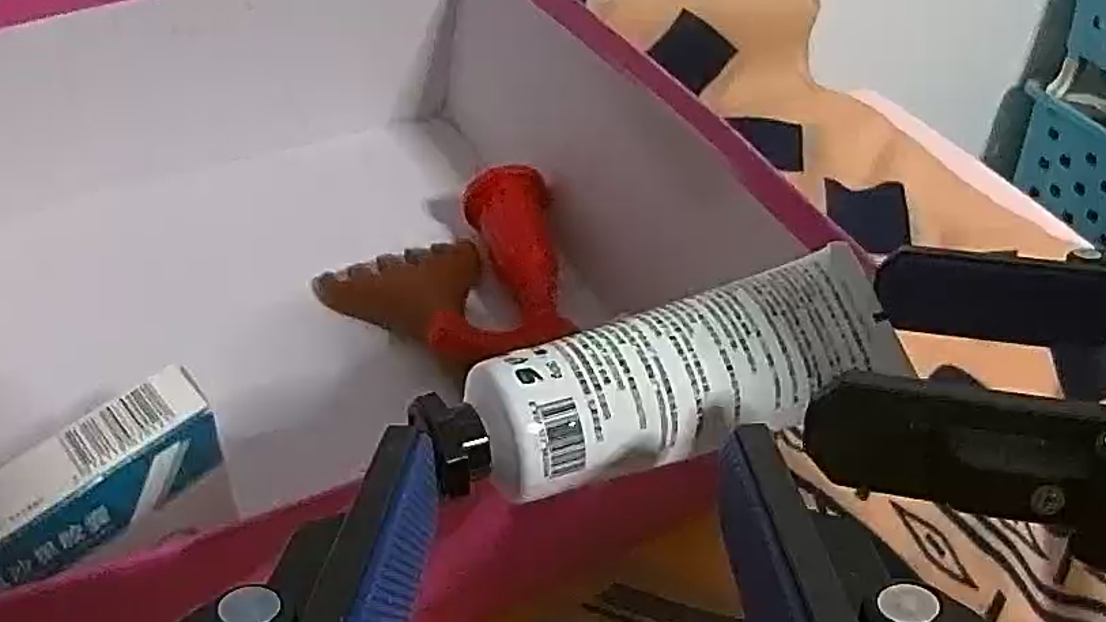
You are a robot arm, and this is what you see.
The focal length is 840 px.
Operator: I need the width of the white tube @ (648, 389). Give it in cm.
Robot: ~2.6 cm
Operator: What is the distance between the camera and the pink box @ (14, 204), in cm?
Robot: ~29.7 cm
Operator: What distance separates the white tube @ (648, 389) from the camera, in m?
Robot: ~0.133 m
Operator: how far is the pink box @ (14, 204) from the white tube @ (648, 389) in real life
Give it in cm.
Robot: ~30.2 cm
